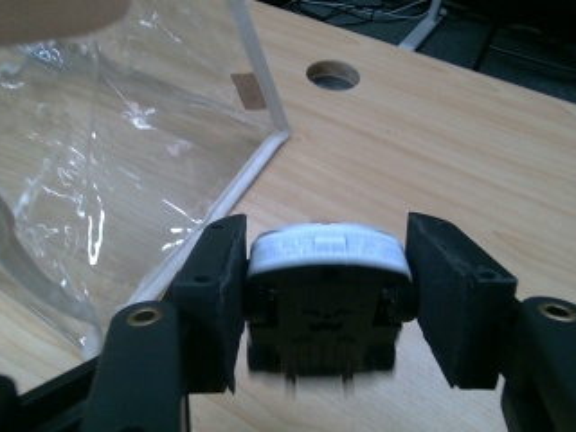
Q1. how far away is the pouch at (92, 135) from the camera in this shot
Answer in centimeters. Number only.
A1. 29.2

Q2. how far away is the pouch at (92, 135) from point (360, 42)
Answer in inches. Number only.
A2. 10.6

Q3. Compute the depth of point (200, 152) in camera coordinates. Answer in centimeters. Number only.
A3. 28.7

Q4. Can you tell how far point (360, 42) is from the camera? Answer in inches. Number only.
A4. 15.5

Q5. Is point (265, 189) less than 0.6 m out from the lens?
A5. yes

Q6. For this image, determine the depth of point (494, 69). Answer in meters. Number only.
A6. 1.481

